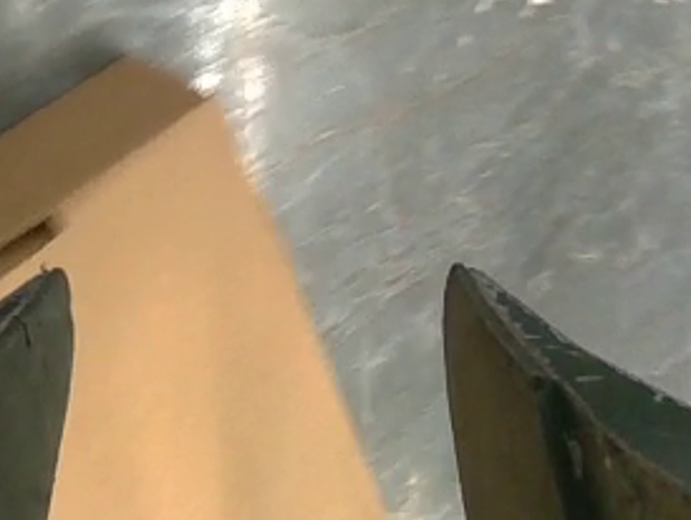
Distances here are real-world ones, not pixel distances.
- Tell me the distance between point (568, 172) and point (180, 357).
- ~0.174 m
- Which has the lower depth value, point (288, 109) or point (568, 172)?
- point (288, 109)
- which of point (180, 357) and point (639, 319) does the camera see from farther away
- point (639, 319)
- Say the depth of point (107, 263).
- ~0.189 m
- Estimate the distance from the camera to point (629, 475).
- ~0.080 m
